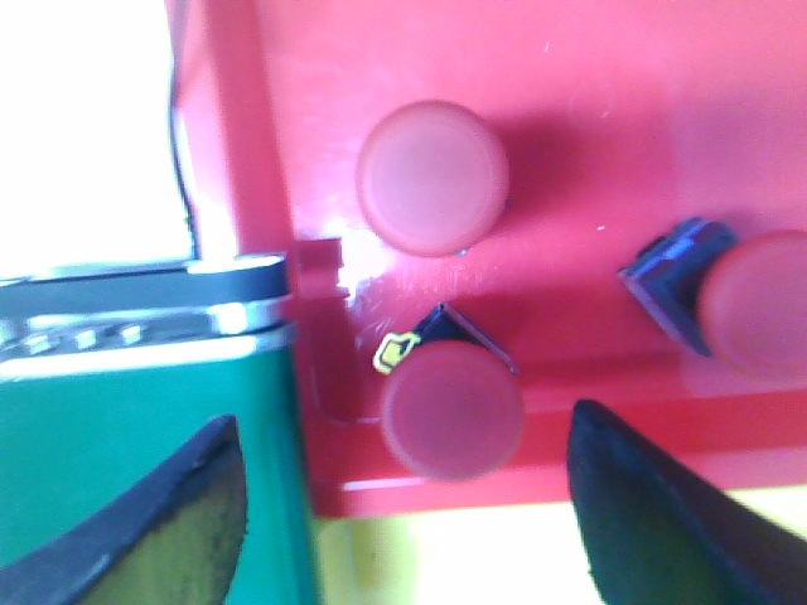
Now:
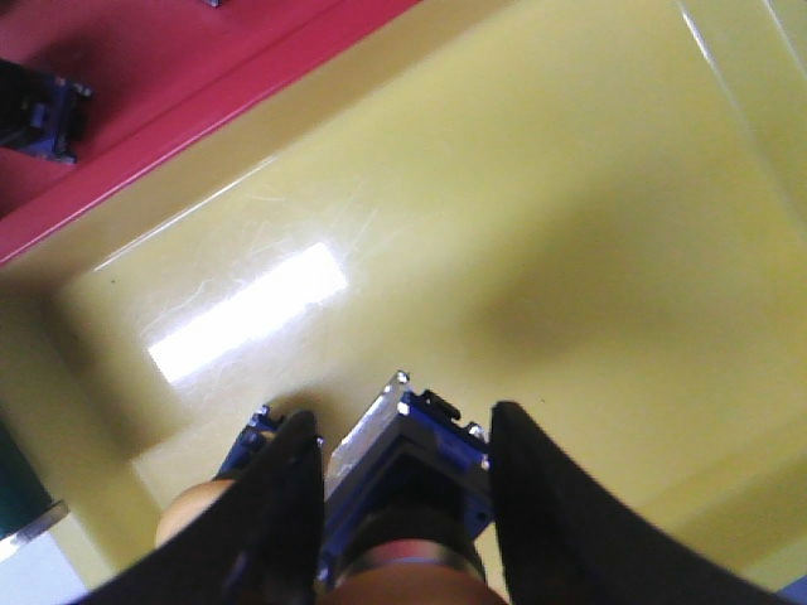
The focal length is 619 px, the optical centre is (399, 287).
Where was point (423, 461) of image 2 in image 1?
moved
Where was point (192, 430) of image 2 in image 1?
out of view
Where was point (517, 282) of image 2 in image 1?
out of view
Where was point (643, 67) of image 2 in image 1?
out of view
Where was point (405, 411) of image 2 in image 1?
moved
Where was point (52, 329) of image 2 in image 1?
[352, 547]
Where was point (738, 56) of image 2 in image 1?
out of view
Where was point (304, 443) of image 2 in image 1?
on the gripper
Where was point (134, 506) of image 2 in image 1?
out of view
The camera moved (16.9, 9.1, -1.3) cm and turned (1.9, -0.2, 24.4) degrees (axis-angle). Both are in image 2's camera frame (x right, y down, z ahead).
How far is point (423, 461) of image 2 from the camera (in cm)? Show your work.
In image 1: it moved, so can't triangulate
Depth ≈ 12.2 cm
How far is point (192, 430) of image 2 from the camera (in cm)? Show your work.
In image 1: out of view, so can't triangulate
Depth ≈ 25.9 cm
